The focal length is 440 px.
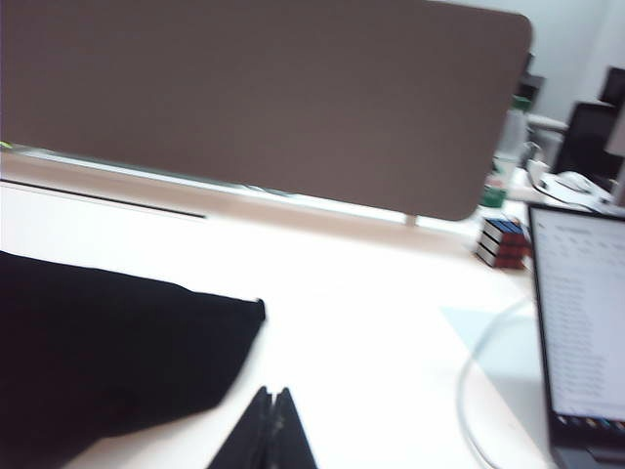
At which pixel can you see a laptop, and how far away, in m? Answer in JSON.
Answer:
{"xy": [580, 341], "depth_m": 0.363}

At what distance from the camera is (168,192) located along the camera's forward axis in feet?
2.396

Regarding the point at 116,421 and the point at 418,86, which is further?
the point at 418,86

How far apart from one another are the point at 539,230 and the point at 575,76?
183.69 inches

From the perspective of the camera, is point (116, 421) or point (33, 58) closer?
point (116, 421)

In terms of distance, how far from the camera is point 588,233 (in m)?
0.404

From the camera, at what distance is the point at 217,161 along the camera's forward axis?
29.72 inches

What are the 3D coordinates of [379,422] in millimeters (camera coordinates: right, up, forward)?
(46, -144, 338)

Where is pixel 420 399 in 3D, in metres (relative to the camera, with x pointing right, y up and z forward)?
(0.085, -0.137, 0.368)

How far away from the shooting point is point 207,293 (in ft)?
1.430

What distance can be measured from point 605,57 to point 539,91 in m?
0.623

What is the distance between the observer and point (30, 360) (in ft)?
1.089

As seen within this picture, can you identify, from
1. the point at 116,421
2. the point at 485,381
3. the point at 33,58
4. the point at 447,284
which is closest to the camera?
the point at 116,421

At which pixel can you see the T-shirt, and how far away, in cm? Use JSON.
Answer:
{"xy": [106, 352], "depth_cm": 34.2}

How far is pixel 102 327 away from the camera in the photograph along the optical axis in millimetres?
367

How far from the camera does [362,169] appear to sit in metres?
0.728

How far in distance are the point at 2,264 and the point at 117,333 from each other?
6.96 inches

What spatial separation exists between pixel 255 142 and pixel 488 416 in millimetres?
533

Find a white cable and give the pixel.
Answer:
(462, 398)

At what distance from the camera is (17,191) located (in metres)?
0.646
